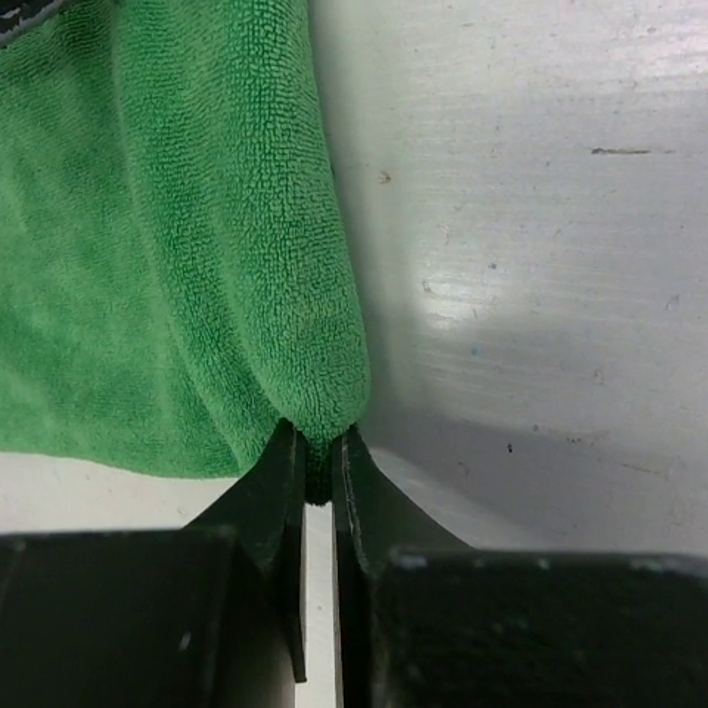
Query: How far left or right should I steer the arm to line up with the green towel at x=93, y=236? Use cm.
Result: Left 7.4 centimeters
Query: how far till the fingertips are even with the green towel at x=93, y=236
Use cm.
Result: Approx. 6.9 centimeters
